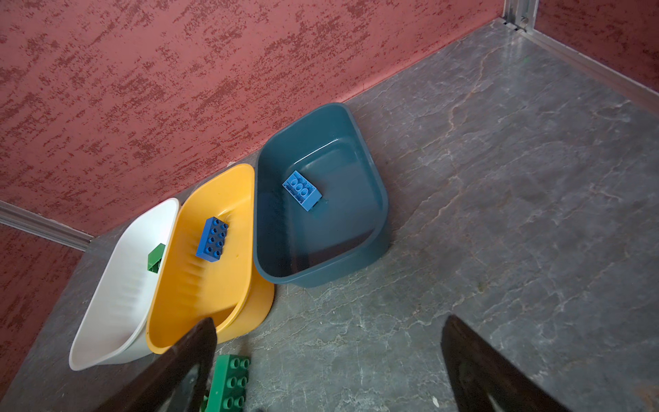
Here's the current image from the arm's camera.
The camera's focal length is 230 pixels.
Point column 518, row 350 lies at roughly 0.181 m from the camera.
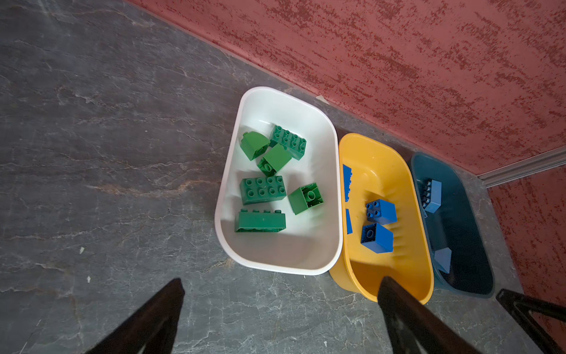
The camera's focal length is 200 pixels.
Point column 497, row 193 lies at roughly 0.637 m from the camera.
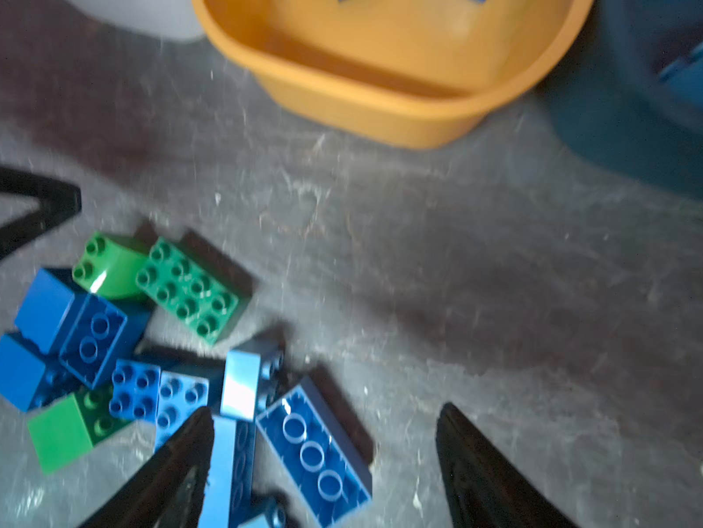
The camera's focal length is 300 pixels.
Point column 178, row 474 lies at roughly 0.071 m from the camera.
